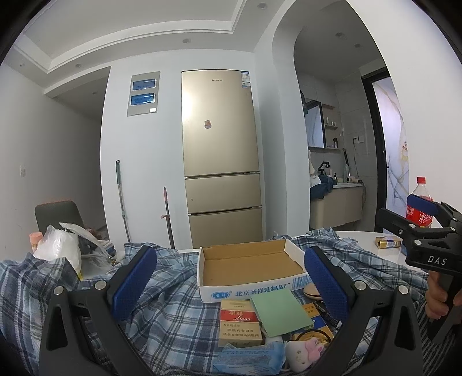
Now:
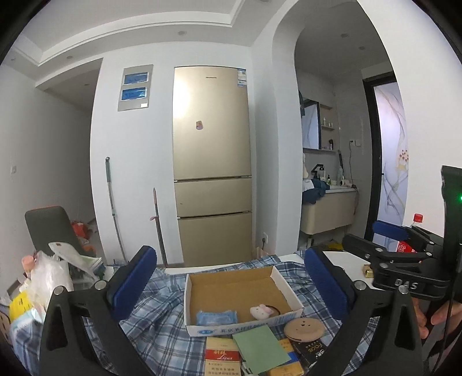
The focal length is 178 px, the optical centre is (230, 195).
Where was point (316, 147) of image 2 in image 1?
[321, 146]
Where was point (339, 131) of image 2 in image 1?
[343, 129]
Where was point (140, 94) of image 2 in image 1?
[149, 99]
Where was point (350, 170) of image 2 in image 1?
[355, 166]
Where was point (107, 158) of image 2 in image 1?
[118, 161]
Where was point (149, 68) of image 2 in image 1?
[157, 75]
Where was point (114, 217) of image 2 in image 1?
[124, 219]
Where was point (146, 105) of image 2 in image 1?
[155, 109]
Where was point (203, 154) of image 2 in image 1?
[212, 151]
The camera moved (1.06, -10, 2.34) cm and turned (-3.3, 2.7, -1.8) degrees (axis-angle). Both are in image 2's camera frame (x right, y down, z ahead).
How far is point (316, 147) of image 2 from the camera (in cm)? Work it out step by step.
In image 1: (321, 146)
Lens distortion: too large to triangulate
Depth ≈ 190.6 cm
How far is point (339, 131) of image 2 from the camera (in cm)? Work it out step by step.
In image 1: (343, 129)
Lens distortion: too large to triangulate
Depth ≈ 192.7 cm
